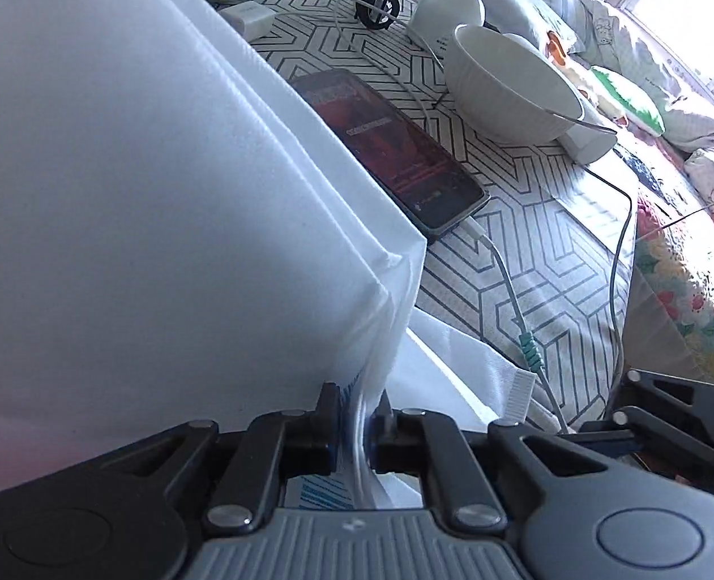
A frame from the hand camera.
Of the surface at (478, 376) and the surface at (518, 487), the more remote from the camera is the surface at (478, 376).
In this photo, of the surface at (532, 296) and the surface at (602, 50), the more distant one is the surface at (602, 50).
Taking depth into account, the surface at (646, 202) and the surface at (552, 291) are 88.6 centimeters apart.
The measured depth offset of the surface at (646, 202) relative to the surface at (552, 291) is 60.4 centimeters.
